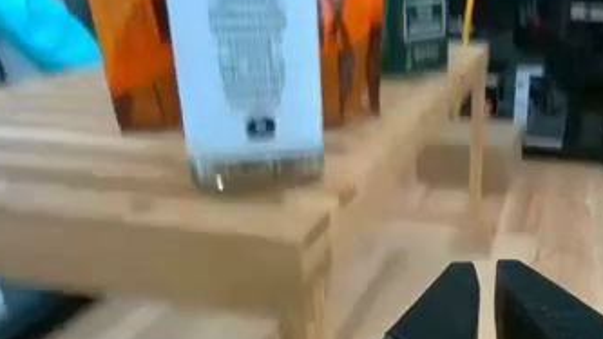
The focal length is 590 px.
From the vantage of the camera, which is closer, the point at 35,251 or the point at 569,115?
the point at 35,251

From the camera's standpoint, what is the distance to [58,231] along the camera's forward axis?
0.666ft

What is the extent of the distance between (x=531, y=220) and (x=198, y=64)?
46.4 centimetres

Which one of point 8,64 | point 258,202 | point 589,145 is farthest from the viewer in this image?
point 8,64

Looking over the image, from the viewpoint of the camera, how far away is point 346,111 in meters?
0.28

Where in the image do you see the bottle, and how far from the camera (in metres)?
(245, 28), 0.181 metres

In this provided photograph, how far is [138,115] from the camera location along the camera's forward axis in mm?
268

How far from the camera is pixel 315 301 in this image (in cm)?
18.1

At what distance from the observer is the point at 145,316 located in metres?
0.47

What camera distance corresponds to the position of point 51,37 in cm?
132.5

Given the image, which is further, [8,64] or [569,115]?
[8,64]

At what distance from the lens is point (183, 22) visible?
7.04 inches

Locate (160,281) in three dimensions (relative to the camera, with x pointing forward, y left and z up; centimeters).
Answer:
(19.6, 4.3, -3.6)

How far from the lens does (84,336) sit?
0.45 m

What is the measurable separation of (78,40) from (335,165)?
4.125ft

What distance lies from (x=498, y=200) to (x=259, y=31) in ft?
1.60

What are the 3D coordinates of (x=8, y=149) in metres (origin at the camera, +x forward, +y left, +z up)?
(0.260, 0.115, 0.008)
